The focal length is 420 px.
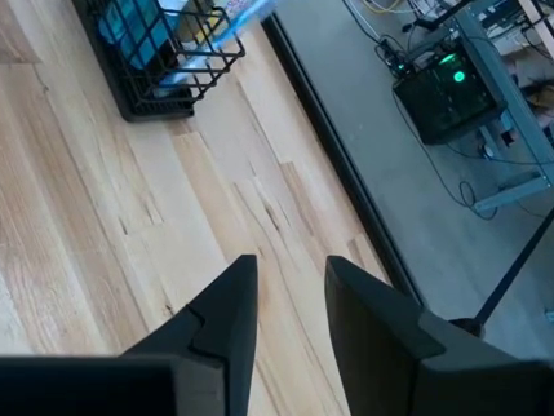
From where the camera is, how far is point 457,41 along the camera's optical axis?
9.450 ft

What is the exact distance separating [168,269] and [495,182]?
341.4 centimetres

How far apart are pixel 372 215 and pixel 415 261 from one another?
1.874 meters

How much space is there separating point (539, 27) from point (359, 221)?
8.873 feet

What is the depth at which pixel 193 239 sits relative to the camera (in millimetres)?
376

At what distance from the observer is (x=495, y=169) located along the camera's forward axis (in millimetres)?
3253

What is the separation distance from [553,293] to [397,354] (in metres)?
4.075

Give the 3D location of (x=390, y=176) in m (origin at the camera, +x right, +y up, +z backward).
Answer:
(0.660, 0.186, -2.490)

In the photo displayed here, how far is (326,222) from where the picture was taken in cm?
50.9

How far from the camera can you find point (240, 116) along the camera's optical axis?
47.9 centimetres

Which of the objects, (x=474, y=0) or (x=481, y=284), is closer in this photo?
(x=481, y=284)

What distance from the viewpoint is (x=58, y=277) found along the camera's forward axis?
289 millimetres

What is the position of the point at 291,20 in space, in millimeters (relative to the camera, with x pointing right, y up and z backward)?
(80, 1096, -2424)

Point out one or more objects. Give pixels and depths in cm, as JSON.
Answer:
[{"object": "caddy", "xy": [149, 44], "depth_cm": 34.8}]

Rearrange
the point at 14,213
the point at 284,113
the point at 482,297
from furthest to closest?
the point at 482,297
the point at 284,113
the point at 14,213

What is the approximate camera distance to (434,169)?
2901 mm

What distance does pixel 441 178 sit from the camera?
2923mm

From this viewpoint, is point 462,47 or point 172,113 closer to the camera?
point 172,113
